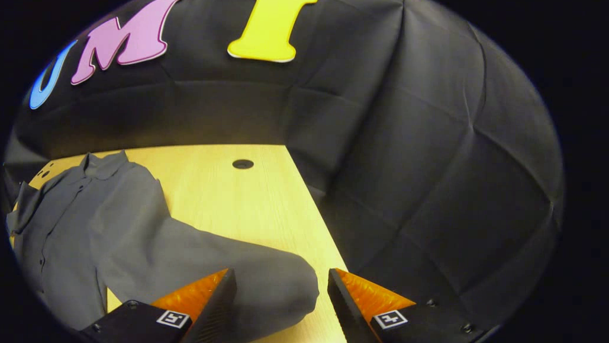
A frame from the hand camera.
Determine the distance from the bench at pixel (255,211) to the spot at (324,320). Reply in plain English.
Answer:
The Euclidean distance from the bench at pixel (255,211) to the spot at (324,320) measures 0.219 meters.
Quick check: how far is the spot at (304,324) from the spot at (347,223)? Reply in plain English.
Answer:
The Euclidean distance from the spot at (304,324) to the spot at (347,223) measures 0.433 meters.
Less than 0.69 meters from the camera: is that where the bench at pixel (255,211) is? Reply YES or NO.
Answer:
YES.
Distance of the spot at (266,60) from the lens? Reply in plain English.
Answer:
Relative to the camera, the spot at (266,60) sits at a depth of 0.386 meters.
